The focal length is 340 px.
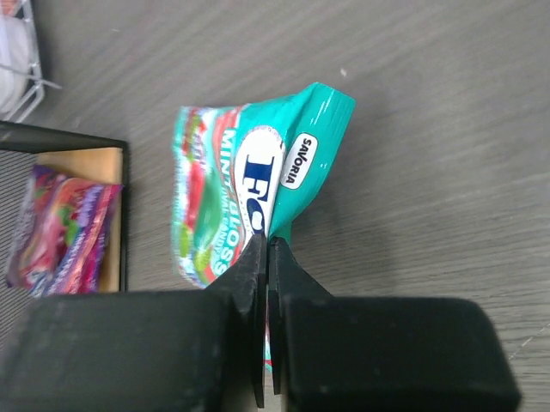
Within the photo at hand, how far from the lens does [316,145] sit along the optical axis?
0.14 m

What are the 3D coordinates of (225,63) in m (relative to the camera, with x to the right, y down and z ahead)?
(-0.038, -0.106, 0.248)

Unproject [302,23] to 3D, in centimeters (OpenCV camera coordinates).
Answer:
(1.7, -11.6, 21.4)

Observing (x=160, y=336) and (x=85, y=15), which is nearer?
(x=160, y=336)

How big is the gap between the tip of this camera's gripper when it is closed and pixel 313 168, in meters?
0.04

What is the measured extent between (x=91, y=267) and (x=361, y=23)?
0.27 m

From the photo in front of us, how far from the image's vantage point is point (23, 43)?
1.180 feet

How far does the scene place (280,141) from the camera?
13.5 cm

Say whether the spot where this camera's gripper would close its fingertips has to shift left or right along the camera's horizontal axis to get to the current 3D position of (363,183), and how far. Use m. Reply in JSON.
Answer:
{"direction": "right", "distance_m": 0.052}

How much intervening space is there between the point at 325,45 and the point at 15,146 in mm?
315

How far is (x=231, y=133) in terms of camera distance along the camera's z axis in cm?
16.5

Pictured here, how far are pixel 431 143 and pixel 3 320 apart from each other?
0.46m

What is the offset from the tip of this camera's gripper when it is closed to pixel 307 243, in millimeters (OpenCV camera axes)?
(22, 6, 62)

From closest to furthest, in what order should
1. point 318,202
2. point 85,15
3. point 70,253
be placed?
1. point 318,202
2. point 70,253
3. point 85,15

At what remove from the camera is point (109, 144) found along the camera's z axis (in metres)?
0.30

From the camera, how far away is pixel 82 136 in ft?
0.90

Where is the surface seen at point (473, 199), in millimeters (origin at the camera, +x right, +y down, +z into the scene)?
(96, -3, 163)

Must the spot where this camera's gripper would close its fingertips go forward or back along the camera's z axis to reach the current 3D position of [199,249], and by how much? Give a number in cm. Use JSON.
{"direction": "forward", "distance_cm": 4.7}

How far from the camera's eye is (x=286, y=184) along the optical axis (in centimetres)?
14.0

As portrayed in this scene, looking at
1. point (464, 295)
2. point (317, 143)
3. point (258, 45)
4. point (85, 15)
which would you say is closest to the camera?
point (317, 143)

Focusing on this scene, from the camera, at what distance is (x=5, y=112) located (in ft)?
1.26

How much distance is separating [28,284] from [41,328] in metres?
0.33

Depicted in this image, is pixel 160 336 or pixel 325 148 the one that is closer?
pixel 160 336

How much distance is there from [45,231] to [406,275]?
299 mm

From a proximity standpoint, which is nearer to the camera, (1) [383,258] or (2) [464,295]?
(2) [464,295]

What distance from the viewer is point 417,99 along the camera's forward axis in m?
0.18

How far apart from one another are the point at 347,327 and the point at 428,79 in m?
0.18
